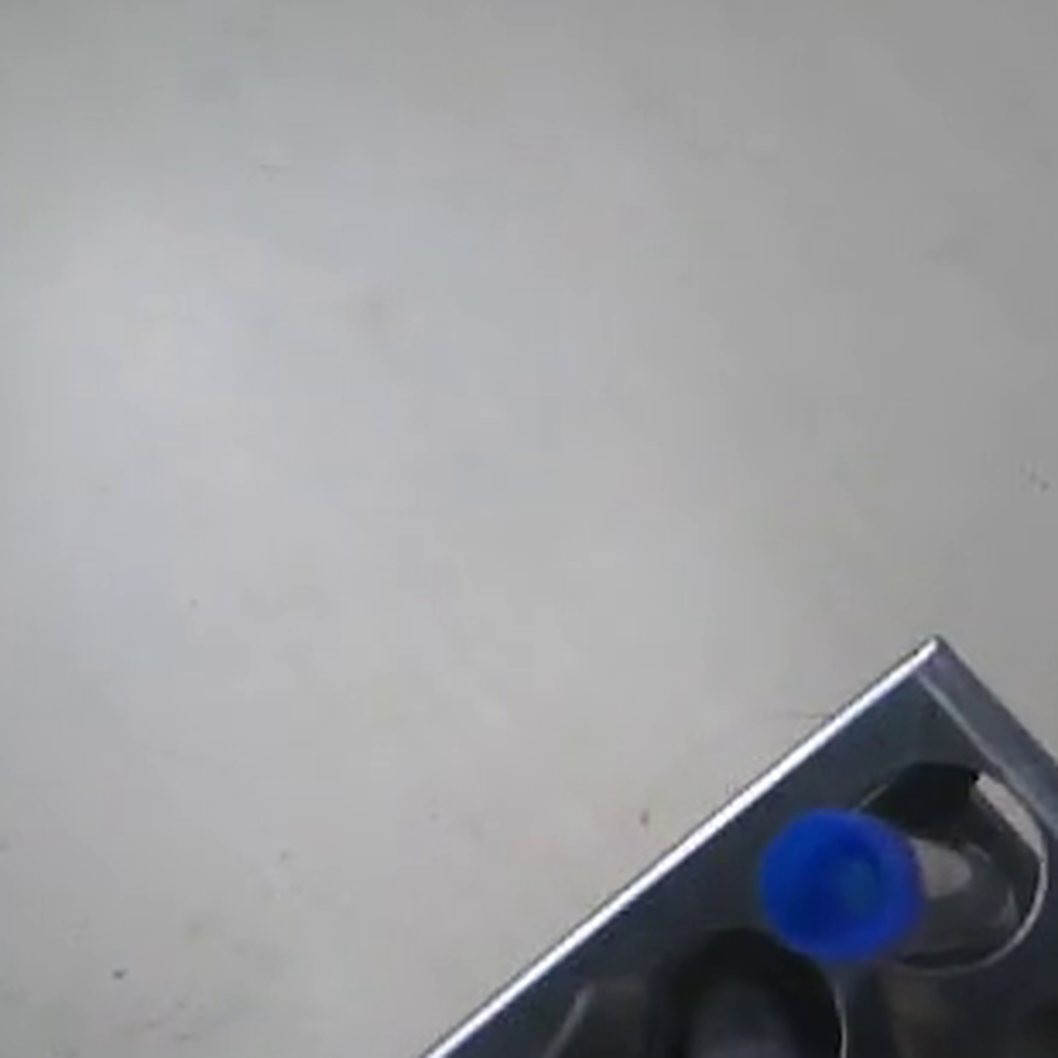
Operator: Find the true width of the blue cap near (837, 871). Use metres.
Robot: ~0.013 m
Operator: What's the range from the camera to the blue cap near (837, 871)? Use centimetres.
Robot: ~12.8 cm
